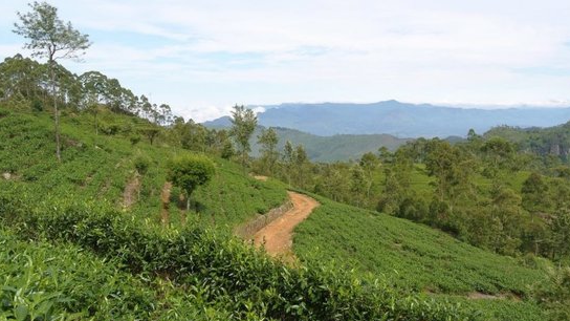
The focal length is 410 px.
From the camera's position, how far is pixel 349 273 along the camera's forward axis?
7.34 metres

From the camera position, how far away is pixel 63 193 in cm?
2055

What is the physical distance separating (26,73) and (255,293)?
285 feet

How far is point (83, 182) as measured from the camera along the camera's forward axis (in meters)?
24.7

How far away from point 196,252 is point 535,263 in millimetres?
39726

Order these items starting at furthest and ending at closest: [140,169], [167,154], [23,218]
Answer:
1. [167,154]
2. [140,169]
3. [23,218]

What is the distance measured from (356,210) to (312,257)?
3362cm

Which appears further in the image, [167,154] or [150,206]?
[167,154]

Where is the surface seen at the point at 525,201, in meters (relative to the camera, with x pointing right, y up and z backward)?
(35.06, -6.05, -59.85)

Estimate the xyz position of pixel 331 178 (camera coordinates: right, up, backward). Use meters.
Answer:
(6.43, -2.55, -56.29)

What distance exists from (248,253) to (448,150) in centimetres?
5298

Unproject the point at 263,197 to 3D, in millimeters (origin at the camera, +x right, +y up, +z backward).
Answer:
(-1743, -3004, -32664)

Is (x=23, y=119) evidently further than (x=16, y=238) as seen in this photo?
Yes

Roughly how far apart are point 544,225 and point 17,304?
187 ft

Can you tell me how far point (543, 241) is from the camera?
4732cm

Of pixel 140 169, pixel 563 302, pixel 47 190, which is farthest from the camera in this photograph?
pixel 140 169

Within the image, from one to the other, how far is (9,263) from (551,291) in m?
20.1

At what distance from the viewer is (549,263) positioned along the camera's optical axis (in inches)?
1515

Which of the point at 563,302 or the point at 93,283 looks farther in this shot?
the point at 563,302

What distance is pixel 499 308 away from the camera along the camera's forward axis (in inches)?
860

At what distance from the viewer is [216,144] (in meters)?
67.9

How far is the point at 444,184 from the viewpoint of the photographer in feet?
184

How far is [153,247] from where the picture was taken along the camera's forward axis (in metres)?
8.58
